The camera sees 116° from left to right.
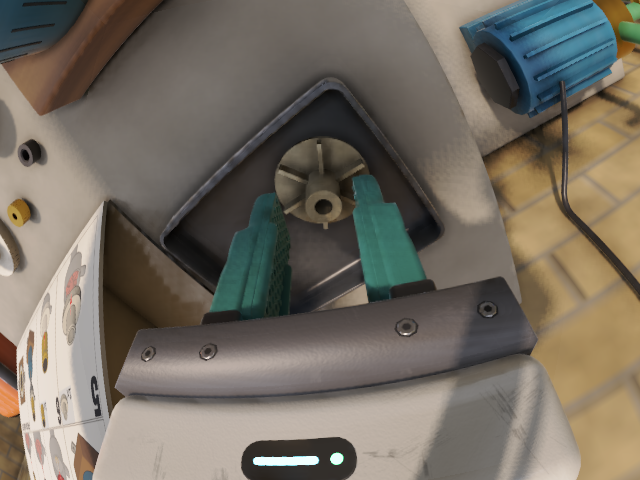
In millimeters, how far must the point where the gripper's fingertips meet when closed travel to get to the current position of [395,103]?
71

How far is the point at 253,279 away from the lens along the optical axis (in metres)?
0.098

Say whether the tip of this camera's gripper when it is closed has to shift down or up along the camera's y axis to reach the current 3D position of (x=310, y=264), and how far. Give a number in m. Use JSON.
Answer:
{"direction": "down", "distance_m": 0.032}

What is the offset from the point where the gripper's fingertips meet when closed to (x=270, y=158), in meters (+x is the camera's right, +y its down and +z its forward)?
(-0.027, -0.030, 0.017)

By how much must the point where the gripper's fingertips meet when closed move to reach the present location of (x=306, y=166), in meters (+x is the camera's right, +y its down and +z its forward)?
(-0.007, -0.025, 0.017)

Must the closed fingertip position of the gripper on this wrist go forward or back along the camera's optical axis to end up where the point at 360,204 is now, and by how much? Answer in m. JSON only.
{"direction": "back", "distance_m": 0.032}

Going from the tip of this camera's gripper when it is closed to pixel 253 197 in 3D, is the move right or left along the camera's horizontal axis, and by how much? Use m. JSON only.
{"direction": "left", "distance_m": 0.039}

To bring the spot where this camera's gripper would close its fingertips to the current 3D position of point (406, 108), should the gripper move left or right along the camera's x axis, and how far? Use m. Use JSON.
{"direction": "right", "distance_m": 0.047}

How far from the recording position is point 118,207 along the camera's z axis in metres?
0.189

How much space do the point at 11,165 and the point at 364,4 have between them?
27.6 centimetres

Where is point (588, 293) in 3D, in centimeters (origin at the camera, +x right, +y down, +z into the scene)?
(26.8, 5.3, 23.2)

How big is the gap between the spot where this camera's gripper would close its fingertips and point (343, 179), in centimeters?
3.2

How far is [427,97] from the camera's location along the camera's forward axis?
0.153 m

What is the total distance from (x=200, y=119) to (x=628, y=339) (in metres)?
0.376

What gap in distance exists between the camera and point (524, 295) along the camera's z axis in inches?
11.16

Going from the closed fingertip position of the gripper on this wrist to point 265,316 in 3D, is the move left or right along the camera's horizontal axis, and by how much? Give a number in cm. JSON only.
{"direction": "left", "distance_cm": 1.7}

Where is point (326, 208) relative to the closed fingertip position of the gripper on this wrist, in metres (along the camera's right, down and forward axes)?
(0.003, -0.001, 0.009)

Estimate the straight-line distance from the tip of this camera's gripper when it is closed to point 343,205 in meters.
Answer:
0.035

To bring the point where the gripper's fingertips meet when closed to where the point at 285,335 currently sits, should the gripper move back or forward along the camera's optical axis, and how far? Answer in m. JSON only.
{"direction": "back", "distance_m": 0.088}

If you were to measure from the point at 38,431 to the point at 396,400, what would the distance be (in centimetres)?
38.9
